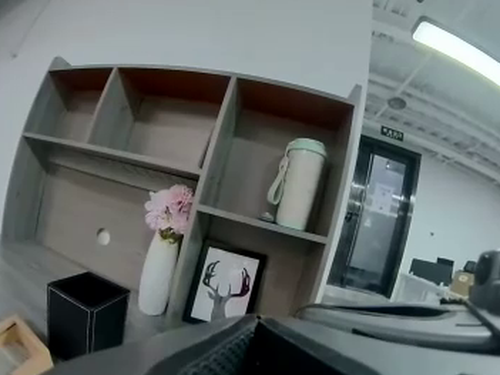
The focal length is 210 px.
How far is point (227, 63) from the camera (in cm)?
55.1
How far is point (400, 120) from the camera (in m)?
2.678
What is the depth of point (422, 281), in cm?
222.9
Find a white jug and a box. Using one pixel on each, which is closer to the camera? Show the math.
White jug: at (294, 188), depth ≈ 43.2 cm
Box: at (76, 301), depth ≈ 21.6 cm
Depths: 21.6 < 43.2
Answer: box
